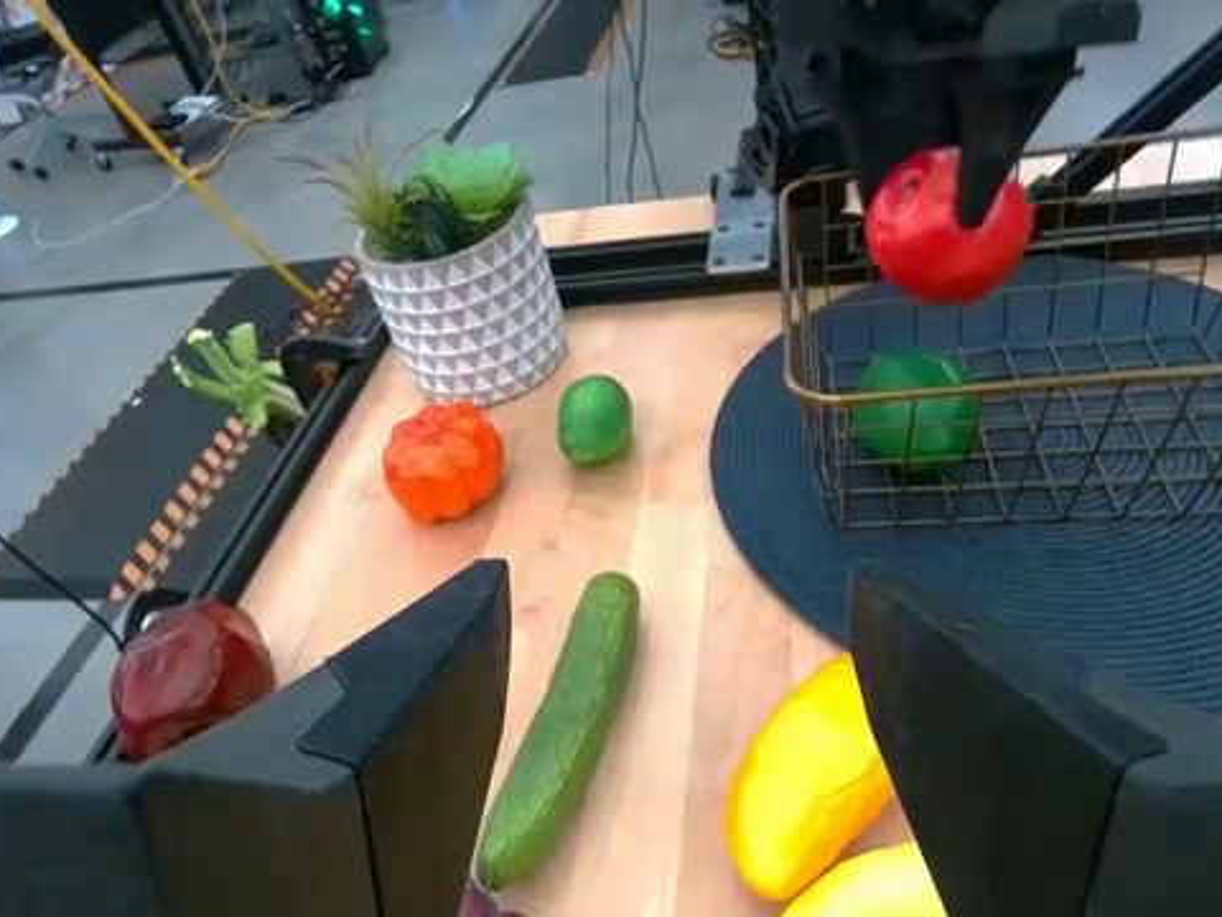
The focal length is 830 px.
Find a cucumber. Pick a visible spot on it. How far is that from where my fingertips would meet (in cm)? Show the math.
Where the fingertips would meet: pixel (678, 610), depth ≈ 11.0 cm
Cucumber: pixel (548, 780), depth ≈ 35.9 cm
Forward = object depth − fingertip depth = 35.9 − 11.0 = 24.9 cm
Right of the fingertips ≈ -3.3 cm
Down from the fingertips ≈ 11.8 cm
Distance = √(forward² + right² + down²) = √(24.9² + (-3.3)² + 11.8²) = 27.8 cm
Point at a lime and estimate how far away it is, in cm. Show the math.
Position in the image: (591, 416)
Opposite edges: (594, 375), (594, 464)
Span in the image = 464 − 375 = 89 px
Physical span ≈ 5.9 cm
Depth = focal length × physical span ÷ span in the image = 830 × 5.9 ÷ 89 = 55.0 cm
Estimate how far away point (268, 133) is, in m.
4.17
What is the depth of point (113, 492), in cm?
208.2
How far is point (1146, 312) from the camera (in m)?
0.55
